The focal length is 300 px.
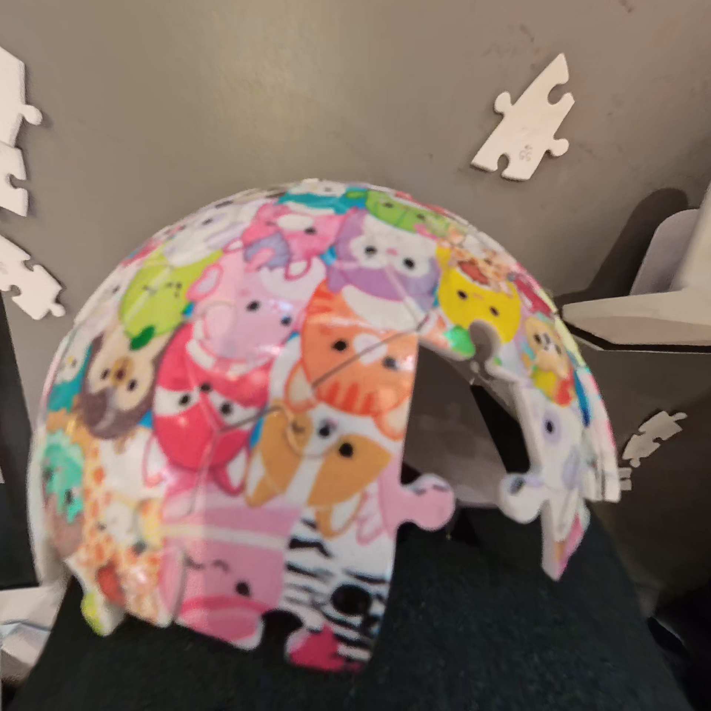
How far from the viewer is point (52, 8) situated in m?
0.10

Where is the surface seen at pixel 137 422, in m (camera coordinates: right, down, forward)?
(-0.027, 0.008, 0.037)

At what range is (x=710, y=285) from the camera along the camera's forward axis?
9.2 centimetres

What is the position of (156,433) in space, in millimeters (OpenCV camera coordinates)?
(-24, 9, 36)

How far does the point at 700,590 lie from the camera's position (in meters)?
0.29

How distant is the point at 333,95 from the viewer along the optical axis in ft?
0.36

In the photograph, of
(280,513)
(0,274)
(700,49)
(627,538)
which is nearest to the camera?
(280,513)

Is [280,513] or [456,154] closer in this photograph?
[280,513]

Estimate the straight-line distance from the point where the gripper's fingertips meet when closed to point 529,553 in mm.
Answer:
105

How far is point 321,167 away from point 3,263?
5.86 inches

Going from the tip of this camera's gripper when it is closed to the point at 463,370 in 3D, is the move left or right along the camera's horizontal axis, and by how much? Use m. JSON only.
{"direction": "right", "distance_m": 0.017}

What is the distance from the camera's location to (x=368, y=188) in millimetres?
70

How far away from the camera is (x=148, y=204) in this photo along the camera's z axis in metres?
0.13

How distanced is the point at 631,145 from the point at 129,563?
0.20 meters

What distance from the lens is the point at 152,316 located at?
0.135 feet

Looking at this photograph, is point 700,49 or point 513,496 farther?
point 700,49

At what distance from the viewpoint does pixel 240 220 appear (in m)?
0.05

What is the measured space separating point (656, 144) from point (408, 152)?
100 millimetres

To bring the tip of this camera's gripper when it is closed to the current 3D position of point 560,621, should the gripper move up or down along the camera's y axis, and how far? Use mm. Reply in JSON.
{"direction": "down", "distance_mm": 48}

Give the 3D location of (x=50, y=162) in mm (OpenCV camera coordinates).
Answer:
(-122, -77, 119)

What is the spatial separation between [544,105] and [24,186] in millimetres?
208

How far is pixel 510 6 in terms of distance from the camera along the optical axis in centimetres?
10.1

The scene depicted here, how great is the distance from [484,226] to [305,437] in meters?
0.14

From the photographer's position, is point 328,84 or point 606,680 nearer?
point 606,680

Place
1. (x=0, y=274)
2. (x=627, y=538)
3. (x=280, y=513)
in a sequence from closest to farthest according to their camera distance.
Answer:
(x=280, y=513) < (x=627, y=538) < (x=0, y=274)

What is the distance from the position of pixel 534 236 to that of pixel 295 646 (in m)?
0.16

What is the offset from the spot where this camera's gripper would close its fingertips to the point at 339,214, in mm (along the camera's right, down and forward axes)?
(-1, -13, -96)
